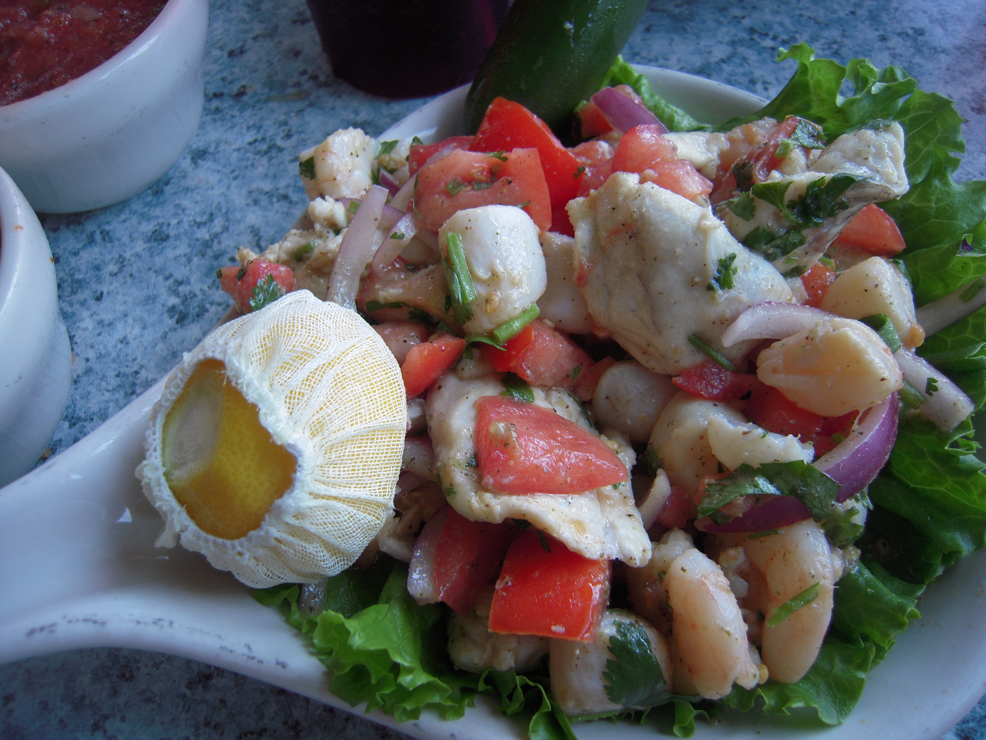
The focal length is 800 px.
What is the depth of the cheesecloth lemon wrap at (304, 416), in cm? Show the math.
Opposite edges: (272, 302), (270, 587)
Real size ≈ 6.0 cm
Size in pixels = √((272 − 270)² + (587 − 302)²) = 285 px
Distance = focal length × real size ÷ size in pixels = 800 × 6.0 ÷ 285 = 16.8 cm
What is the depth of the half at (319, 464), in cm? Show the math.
Opposite edges: (296, 290), (296, 582)
Real size ≈ 6.2 cm
Size in pixels = 582 − 290 = 292 px
Distance = focal length × real size ÷ size in pixels = 800 × 6.2 ÷ 292 = 17.0 cm
